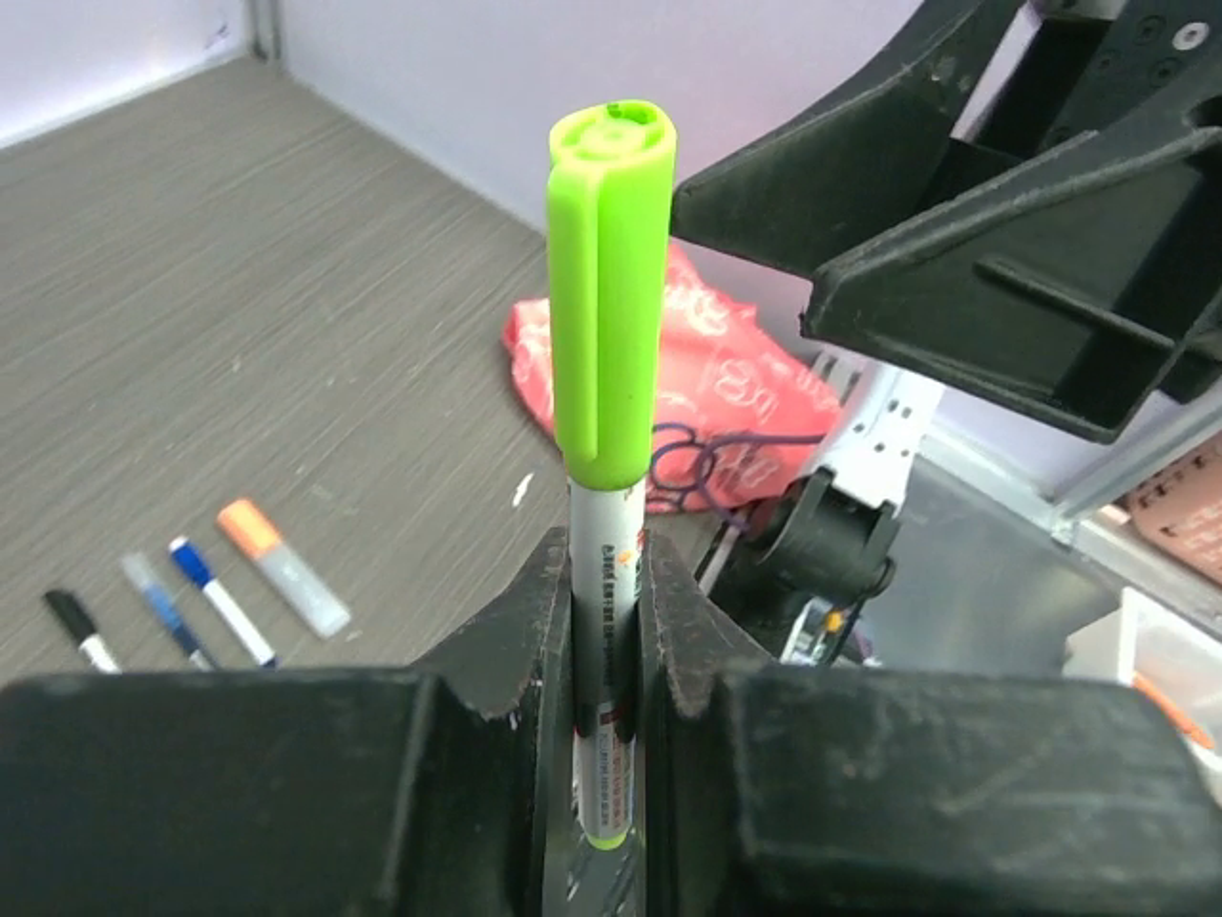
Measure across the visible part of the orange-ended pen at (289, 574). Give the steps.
True size ≈ 11.6 cm
Endpoints: (228, 506), (339, 630)
Size in pixels = sqrt((339 - 228)^2 + (630 - 506)^2) = 166 px
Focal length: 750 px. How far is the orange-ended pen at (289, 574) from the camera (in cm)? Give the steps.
Depth = focal length * true size / size in pixels = 750 * 11.6 / 166 = 52.4 cm
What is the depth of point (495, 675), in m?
0.08
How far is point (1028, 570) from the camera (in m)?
0.71
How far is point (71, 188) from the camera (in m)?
0.65
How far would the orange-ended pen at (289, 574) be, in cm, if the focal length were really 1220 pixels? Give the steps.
Depth = focal length * true size / size in pixels = 1220 * 11.6 / 166 = 85.3 cm
